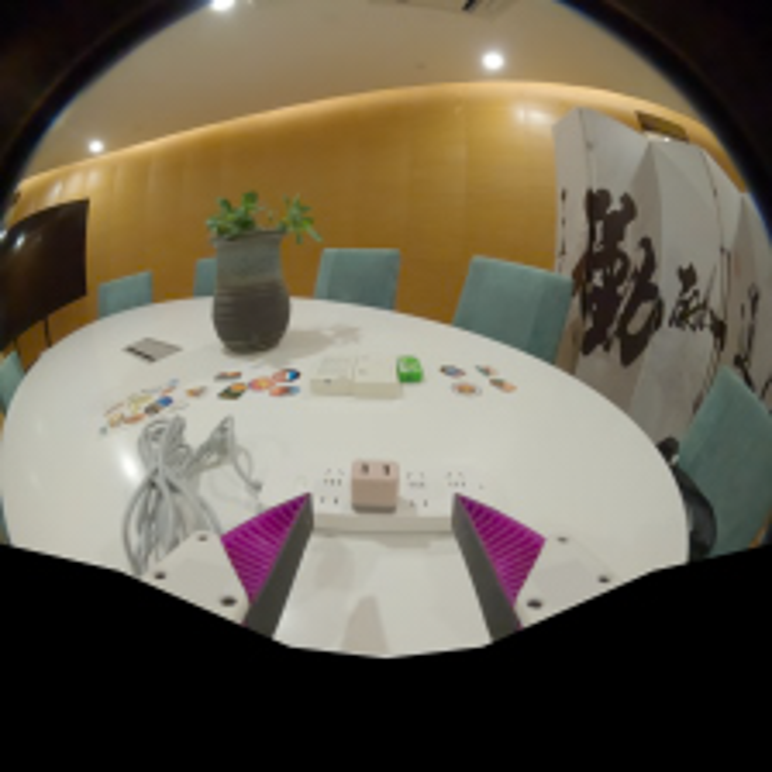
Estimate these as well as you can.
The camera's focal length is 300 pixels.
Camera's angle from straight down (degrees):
63°
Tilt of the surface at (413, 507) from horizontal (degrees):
0°
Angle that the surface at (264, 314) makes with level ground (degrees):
90°
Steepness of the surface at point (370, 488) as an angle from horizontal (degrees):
80°
